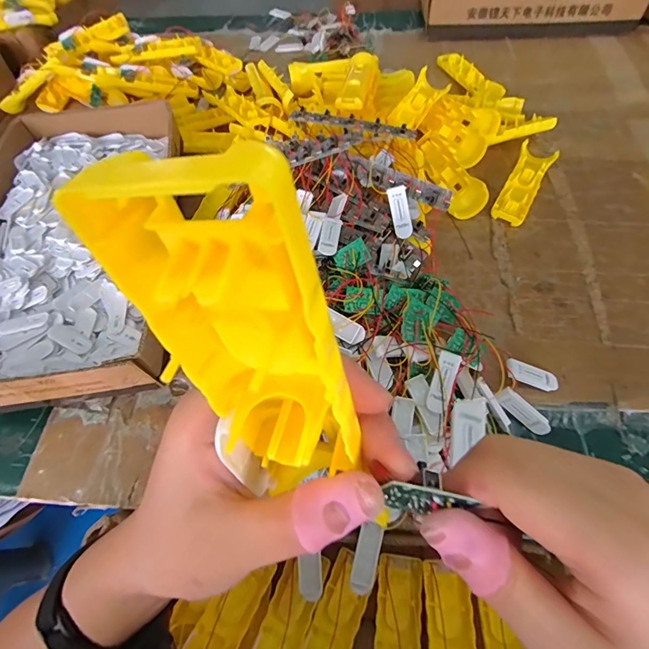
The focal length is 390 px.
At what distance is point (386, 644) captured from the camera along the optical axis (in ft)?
1.197

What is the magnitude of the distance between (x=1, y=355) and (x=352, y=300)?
0.360m

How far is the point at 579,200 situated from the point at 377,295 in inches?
15.02

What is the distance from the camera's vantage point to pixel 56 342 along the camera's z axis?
41.2cm

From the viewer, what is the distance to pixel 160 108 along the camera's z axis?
56.6 centimetres

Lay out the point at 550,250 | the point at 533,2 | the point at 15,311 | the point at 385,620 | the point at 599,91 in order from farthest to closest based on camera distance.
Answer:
the point at 533,2 > the point at 599,91 > the point at 550,250 > the point at 15,311 > the point at 385,620

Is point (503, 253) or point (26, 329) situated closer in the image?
point (26, 329)

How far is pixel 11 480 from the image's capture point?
0.394 meters

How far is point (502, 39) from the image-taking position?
32.50 inches

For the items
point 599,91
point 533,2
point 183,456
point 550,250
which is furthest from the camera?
point 533,2

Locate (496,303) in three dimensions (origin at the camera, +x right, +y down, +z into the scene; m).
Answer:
(0.203, -0.024, 0.461)

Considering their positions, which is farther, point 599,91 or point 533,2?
point 533,2

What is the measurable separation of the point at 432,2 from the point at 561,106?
0.350m

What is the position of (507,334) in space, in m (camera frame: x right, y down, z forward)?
(0.205, 0.012, 0.439)

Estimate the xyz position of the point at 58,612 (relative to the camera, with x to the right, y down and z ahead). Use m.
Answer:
(-0.129, 0.140, 0.190)

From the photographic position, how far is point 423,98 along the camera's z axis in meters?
0.587

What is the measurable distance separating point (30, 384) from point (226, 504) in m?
0.324

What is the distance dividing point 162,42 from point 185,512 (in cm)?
87.9

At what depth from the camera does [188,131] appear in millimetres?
657

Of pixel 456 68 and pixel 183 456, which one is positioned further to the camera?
pixel 456 68

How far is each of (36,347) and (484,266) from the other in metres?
0.512

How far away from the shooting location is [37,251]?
46.3 cm

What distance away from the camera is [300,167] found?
0.477 meters
